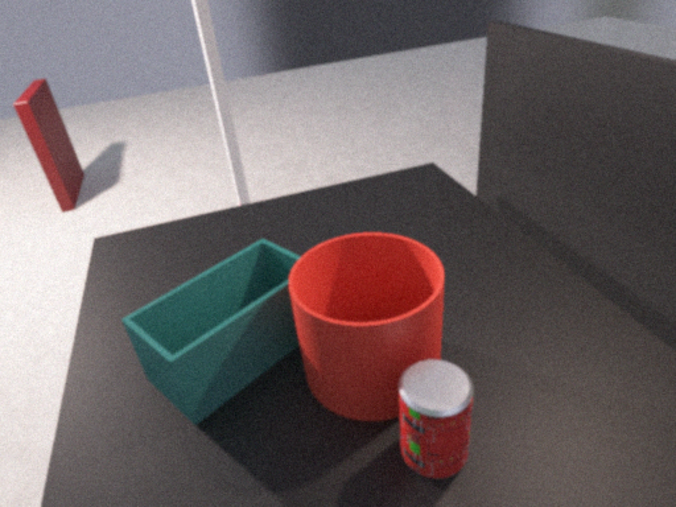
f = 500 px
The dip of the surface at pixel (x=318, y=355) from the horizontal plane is 89 deg.
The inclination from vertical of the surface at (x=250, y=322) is 0 deg.
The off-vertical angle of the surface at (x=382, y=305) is 1 deg.
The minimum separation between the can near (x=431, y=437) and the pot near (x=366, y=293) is 2.0 cm.
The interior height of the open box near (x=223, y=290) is 10.4 cm.
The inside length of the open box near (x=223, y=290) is 22.1 cm.
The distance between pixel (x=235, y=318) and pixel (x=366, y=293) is 19.9 cm.
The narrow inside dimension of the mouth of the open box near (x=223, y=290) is 10.5 cm.
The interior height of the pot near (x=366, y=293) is 15.2 cm.
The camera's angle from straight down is 57 deg.
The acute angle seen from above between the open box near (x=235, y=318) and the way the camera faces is 47 deg.
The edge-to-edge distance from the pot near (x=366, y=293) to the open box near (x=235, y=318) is 1.9 cm.
